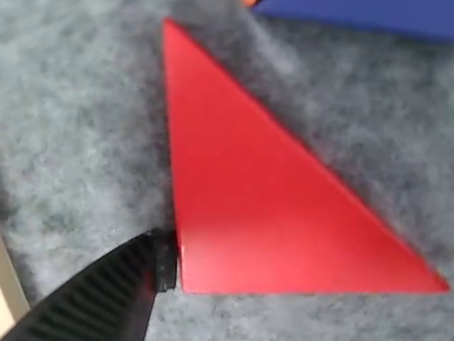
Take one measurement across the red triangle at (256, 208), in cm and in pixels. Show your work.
Physical size ≈ 4.8 cm
Edge pixels: (182, 287), (310, 152)
Size in the image = √((310 - 182)² + (287 - 152)²) = 186 px
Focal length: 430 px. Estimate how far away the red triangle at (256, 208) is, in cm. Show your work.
Depth = focal length · physical size / size in the image = 430 · 4.8 / 186 = 11.1 cm
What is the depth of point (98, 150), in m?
0.107
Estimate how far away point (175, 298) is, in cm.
12.7
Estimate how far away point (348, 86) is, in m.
0.097
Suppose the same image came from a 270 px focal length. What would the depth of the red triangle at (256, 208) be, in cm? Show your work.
Depth = focal length · physical size / size in the image = 270 · 4.8 / 186 = 7.0 cm
